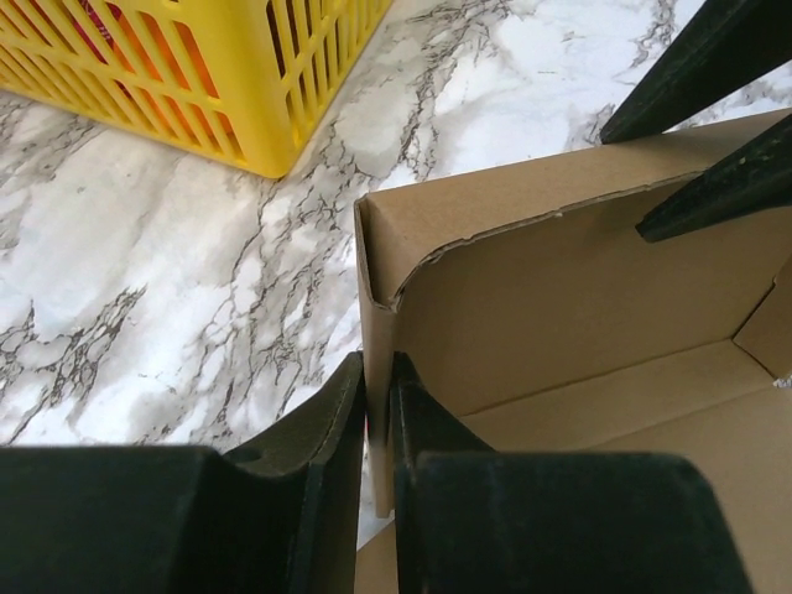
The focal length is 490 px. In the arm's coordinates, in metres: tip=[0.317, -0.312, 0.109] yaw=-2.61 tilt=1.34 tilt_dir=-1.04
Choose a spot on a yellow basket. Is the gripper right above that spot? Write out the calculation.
Yellow basket: at (232, 81)
Where the gripper would land: (378, 364)
Error right in the image: about -0.062 m
Error up in the image: about 0.123 m
Image right, in the arm's axes = (cos(yaw), sin(yaw)) = (cos(-2.61), sin(-2.61)) = (-0.862, -0.507)
Image up, in the arm's axes = (-sin(yaw), cos(yaw)) = (0.507, -0.862)
Move = error right * image right + error up * image up = -0.062 * (-0.862, -0.507) + 0.123 * (0.507, -0.862) = (0.116, -0.075) m
Goal = tip + move = (0.317, -0.312) + (0.116, -0.075) = (0.433, -0.387) m
Length of the move = sqrt(0.116^2 + (-0.075)^2) = 0.138 m
Lined up (within 0.02 m)? 0.138 >= 0.02, so no
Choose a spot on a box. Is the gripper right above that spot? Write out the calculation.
Box: at (564, 333)
Where the gripper would land: (378, 364)
Error right in the image: about 0.072 m
Error up in the image: about 0.024 m
Image right, in the arm's axes = (cos(yaw), sin(yaw)) = (cos(-2.61), sin(-2.61)) = (-0.862, -0.507)
Image up, in the arm's axes = (-sin(yaw), cos(yaw)) = (0.507, -0.862)
Move = error right * image right + error up * image up = 0.072 * (-0.862, -0.507) + 0.024 * (0.507, -0.862) = (-0.050, -0.057) m
Goal = tip + move = (0.317, -0.312) + (-0.050, -0.057) = (0.267, -0.369) m
Length of the move = sqrt((-0.050)^2 + (-0.057)^2) = 0.076 m
Lined up (within 0.02 m)? 0.076 >= 0.02, so no
